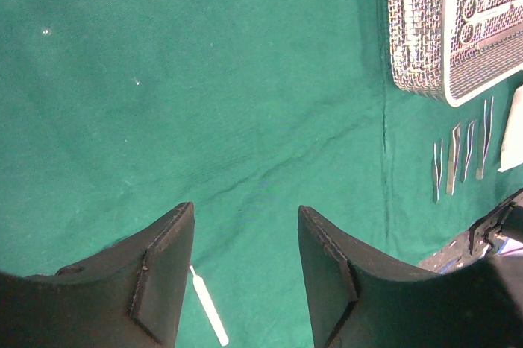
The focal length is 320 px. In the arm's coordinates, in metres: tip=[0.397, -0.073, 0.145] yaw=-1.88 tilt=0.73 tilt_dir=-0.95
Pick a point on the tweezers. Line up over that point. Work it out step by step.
Tweezers: at (455, 144)
Going straight down, the gripper lands at: (170, 151)
Error right in the picture ≈ 0.399 m
Error up in the picture ≈ -0.036 m (measured in the arm's xy plane; from this camera angle, the point appears above the landing spot)
Picture right, in the arm's axes = (cos(yaw), sin(yaw)) = (cos(-1.88), sin(-1.88)) = (-0.304, -0.953)
Picture up, in the arm's axes = (-sin(yaw), cos(yaw)) = (0.953, -0.304)
Move = error right · picture right + error up · picture up = 0.399 · (-0.304, -0.953) + (-0.036) · (0.953, -0.304) = (-0.156, -0.369) m
New position = tip + move = (0.397, -0.073) + (-0.156, -0.369) = (0.241, -0.442) m
Length of the move = √((-0.156)² + (-0.369)²) = 0.401 m
Lined up to begin with (within 0.02 m)? 0.401 ≥ 0.02, so no
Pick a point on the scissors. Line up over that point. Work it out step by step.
Scissors: at (474, 16)
Going straight down, the gripper lands at: (170, 151)
Error right in the picture ≈ 0.368 m
Error up in the picture ≈ 0.124 m
Picture right, in the arm's axes = (cos(yaw), sin(yaw)) = (cos(-1.88), sin(-1.88)) = (-0.304, -0.953)
Picture up, in the arm's axes = (-sin(yaw), cos(yaw)) = (0.953, -0.304)
Move = error right · picture right + error up · picture up = 0.368 · (-0.304, -0.953) + 0.124 · (0.953, -0.304) = (0.006, -0.388) m
New position = tip + move = (0.397, -0.073) + (0.006, -0.388) = (0.403, -0.461) m
Length of the move = √(0.006² + (-0.388)²) = 0.388 m
Lined up to begin with (within 0.02 m)? 0.388 ≥ 0.02, so no
